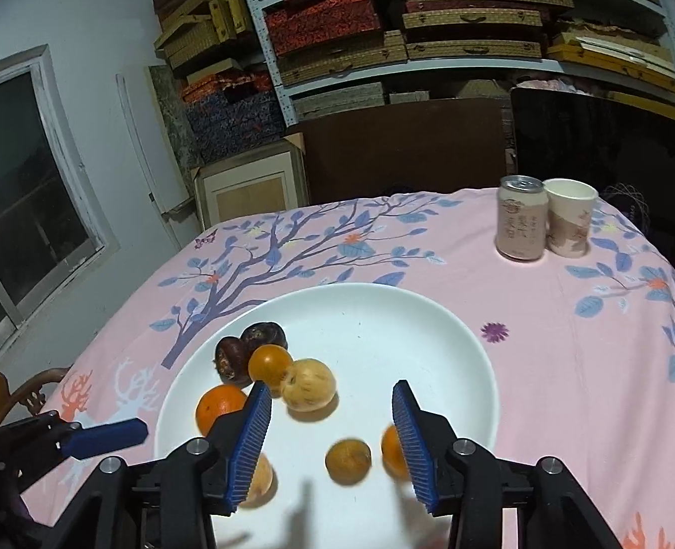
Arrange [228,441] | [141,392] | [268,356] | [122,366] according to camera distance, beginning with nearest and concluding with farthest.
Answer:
[228,441]
[268,356]
[141,392]
[122,366]

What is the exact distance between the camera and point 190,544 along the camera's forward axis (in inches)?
1.49

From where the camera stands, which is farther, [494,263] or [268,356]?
[494,263]

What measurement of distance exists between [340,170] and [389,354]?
1.136 meters

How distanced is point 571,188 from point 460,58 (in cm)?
94.2

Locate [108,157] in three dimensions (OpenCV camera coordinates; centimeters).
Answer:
(-103.9, -57.5, 105.8)

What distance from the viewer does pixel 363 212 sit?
51.3 cm

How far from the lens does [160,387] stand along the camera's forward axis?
0.286 meters

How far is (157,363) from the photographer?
1.056 feet

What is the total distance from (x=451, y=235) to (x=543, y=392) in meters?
0.260

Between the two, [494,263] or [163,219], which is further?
[163,219]

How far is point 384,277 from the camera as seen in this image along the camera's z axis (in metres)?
0.357

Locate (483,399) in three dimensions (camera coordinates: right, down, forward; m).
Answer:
(0.093, 0.076, 0.168)

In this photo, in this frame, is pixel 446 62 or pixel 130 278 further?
pixel 130 278

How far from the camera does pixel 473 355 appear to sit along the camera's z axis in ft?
0.652

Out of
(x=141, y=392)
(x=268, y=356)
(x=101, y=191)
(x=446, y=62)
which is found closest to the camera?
(x=268, y=356)

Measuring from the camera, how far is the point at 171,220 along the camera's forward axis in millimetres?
1426

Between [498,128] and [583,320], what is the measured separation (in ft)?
3.394

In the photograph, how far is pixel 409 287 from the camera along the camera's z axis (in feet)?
1.088

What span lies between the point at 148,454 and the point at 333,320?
22.6 cm

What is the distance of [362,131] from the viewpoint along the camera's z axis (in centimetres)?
116.8

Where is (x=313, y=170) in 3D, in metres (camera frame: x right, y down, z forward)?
(-0.104, -0.455, 1.300)

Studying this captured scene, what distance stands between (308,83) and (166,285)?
3.505ft
